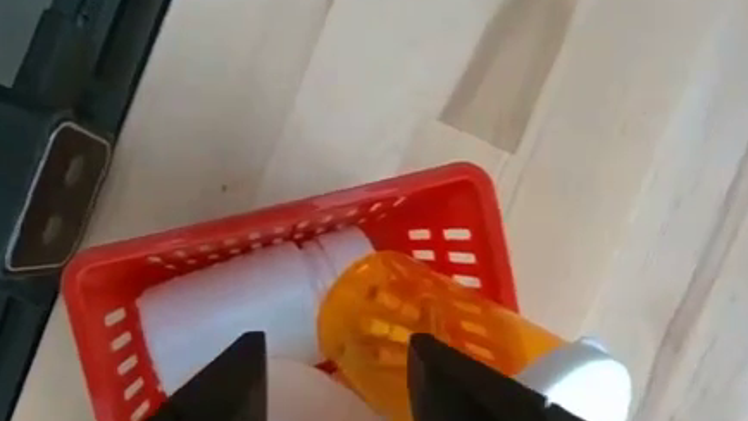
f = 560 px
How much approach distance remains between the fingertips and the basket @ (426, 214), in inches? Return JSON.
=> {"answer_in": 2.4}
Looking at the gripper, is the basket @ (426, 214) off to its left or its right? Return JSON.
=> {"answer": "right"}
